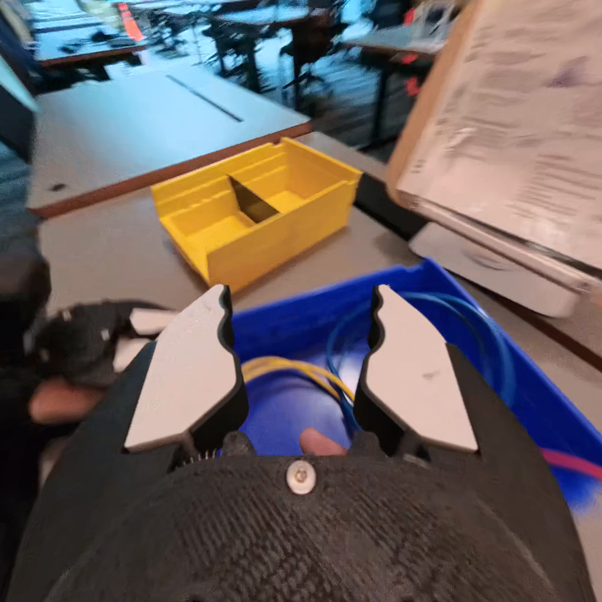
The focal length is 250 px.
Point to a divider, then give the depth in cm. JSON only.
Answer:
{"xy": [260, 208], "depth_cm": 45.8}

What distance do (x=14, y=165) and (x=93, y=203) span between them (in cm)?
344.4

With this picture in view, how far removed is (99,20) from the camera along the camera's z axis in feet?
10.996

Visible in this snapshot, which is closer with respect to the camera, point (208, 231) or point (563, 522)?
point (563, 522)

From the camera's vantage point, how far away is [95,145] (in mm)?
774

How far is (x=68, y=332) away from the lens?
0.227m

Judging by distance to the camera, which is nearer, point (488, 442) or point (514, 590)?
point (514, 590)

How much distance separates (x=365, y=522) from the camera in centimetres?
4.4

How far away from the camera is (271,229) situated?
0.363 metres

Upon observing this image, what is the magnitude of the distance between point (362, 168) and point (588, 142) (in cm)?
44.5

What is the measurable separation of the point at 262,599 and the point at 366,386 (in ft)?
0.155

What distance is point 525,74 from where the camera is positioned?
0.260 metres

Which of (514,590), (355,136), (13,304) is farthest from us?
(355,136)

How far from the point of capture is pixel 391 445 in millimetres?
68

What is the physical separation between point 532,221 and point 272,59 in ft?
17.893

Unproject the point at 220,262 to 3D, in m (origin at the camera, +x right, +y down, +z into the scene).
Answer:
(-0.110, -0.052, 0.345)

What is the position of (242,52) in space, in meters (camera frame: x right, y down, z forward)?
(-0.787, -3.340, 3.400)

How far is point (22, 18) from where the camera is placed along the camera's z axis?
385.0 centimetres
